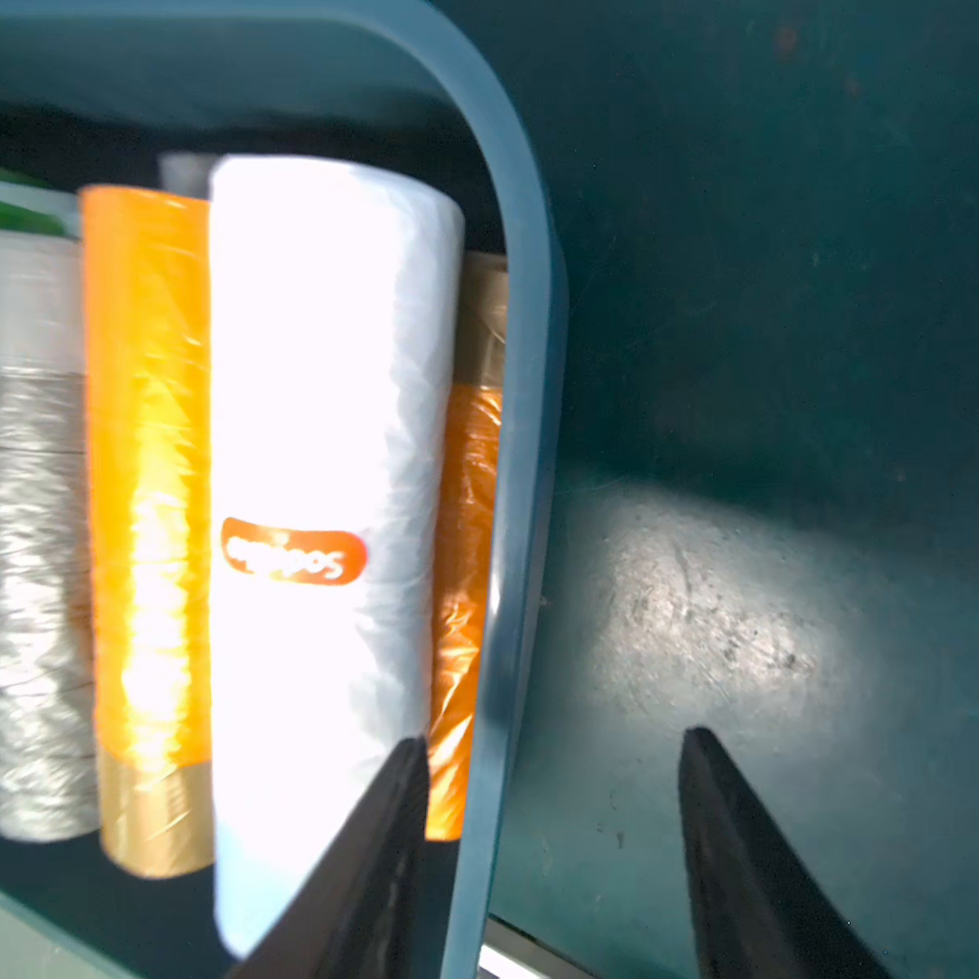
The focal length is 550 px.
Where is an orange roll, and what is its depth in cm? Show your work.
Position in the image: (462, 542)
Endpoints: (441, 840), (485, 255)
Size in the image = sqrt((485 - 441)^2 + (840 - 255)^2) = 587 px
Actual size: about 12.3 cm
Distance = focal length * actual size / size in the image = 550 * 12.3 / 587 = 11.5 cm
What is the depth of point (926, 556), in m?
0.146
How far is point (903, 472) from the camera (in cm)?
14.5
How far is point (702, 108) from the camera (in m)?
0.146
